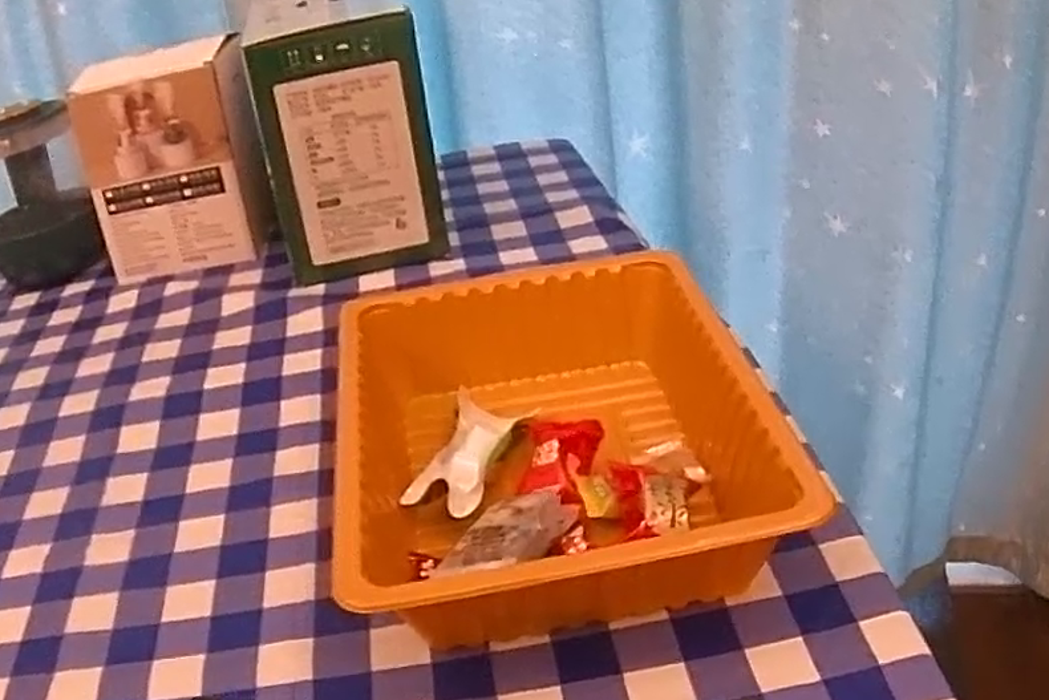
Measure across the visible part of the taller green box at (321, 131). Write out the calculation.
True size ≈ 12.4 cm
Edges: (262, 144), (425, 111)
Size in the image = √((425 − 262)² + (144 − 111)²) = 166 px
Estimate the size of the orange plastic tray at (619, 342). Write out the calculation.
True size ≈ 21.5 cm
Edges: (335, 486), (780, 408)
Size in the image = √((780 − 335)² + (486 − 408)²) = 452 px
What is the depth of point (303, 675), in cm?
46.0
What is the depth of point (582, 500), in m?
0.50
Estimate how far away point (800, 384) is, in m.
1.17
